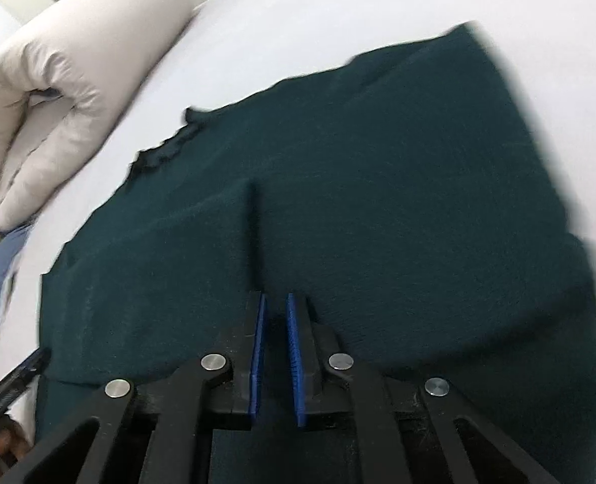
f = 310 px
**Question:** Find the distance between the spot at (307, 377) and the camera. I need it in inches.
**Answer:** 3.2 in.

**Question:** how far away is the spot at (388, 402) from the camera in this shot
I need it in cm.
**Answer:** 6.9 cm.

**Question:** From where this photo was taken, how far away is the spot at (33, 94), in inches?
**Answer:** 21.4 in.

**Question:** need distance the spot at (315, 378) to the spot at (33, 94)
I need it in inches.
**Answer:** 37.9 in.

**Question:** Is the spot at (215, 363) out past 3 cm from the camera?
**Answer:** Yes.

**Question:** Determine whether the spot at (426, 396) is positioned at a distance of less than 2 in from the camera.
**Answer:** No.

